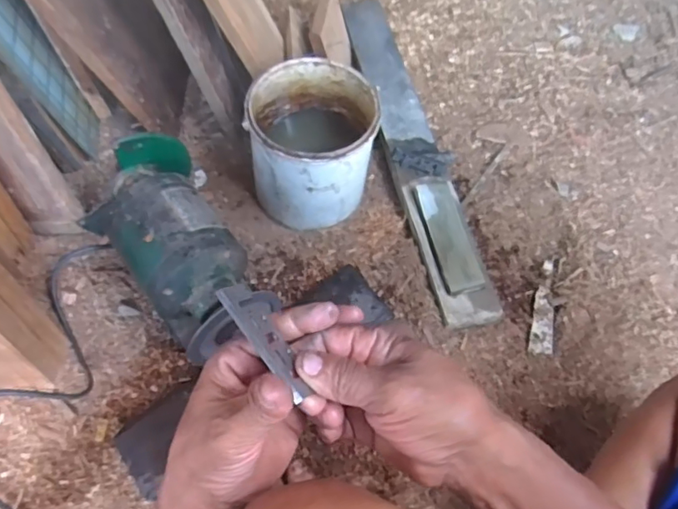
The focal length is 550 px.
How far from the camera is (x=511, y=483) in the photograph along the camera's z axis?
1.045 ft

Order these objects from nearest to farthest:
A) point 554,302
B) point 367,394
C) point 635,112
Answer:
1. point 367,394
2. point 554,302
3. point 635,112

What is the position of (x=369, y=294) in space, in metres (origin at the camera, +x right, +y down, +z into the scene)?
(0.040, 0.053, 0.740)

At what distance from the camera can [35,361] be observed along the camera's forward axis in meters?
0.665

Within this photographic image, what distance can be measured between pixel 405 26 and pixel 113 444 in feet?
2.866

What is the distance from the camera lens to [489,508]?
329 mm

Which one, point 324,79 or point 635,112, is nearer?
point 324,79

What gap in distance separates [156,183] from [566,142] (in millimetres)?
675

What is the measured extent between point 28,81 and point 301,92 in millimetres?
390

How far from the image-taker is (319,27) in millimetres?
848

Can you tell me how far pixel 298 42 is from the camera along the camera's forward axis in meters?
0.894

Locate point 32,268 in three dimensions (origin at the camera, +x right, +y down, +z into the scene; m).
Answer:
(-0.463, 0.021, 0.799)

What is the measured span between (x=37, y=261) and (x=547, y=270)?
2.494ft

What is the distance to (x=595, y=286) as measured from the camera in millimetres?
799

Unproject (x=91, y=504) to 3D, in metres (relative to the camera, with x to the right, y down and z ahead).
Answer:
(-0.302, 0.305, 0.651)

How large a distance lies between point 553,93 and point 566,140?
10.6 cm

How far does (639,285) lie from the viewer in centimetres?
81.0

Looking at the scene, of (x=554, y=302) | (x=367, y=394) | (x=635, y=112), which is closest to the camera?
(x=367, y=394)

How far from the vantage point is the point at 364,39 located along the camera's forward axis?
0.991m

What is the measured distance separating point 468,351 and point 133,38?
68.3cm

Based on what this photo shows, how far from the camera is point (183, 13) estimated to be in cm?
73.0

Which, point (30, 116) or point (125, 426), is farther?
point (30, 116)

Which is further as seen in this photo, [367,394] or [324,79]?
[324,79]
